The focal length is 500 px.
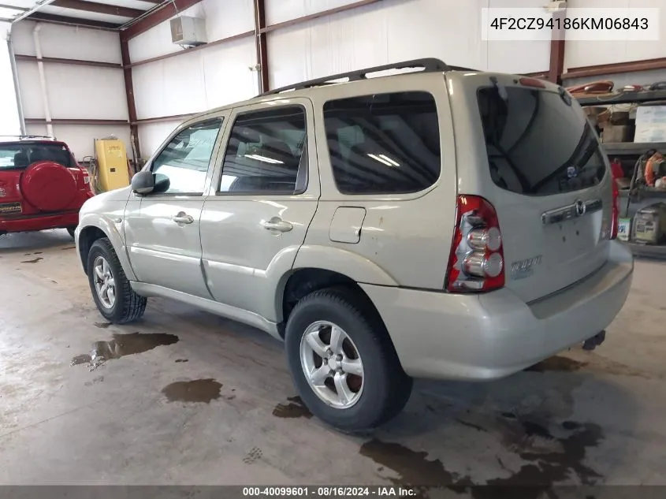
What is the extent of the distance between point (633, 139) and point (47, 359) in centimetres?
660

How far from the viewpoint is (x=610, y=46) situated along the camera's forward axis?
258 inches

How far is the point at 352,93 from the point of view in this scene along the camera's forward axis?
2.34m

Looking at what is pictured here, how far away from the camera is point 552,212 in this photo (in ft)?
6.98

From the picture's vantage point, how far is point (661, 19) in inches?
238

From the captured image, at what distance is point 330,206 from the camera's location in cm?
233

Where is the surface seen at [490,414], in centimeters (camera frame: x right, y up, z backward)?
(82, -86, -259)

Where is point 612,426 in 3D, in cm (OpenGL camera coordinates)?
(137, -87, -243)

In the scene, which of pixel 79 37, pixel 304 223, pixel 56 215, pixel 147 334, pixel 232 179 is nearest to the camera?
pixel 304 223

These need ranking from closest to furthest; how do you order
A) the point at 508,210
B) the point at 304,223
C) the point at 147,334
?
the point at 508,210 → the point at 304,223 → the point at 147,334

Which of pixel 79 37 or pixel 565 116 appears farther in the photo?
pixel 79 37

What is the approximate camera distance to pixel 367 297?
7.52 ft

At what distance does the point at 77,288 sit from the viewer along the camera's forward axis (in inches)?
217

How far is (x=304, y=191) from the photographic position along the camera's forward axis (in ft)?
8.11

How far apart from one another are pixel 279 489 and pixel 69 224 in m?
7.20

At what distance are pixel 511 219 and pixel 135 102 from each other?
16320 mm

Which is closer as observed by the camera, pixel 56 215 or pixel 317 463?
pixel 317 463

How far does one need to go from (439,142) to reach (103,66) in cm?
1643

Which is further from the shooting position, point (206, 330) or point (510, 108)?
point (206, 330)

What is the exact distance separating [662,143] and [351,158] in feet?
16.1

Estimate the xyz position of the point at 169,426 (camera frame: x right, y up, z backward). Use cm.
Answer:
(-85, -92, -260)

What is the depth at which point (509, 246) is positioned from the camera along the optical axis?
1.98m

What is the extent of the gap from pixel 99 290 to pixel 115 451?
7.28 feet
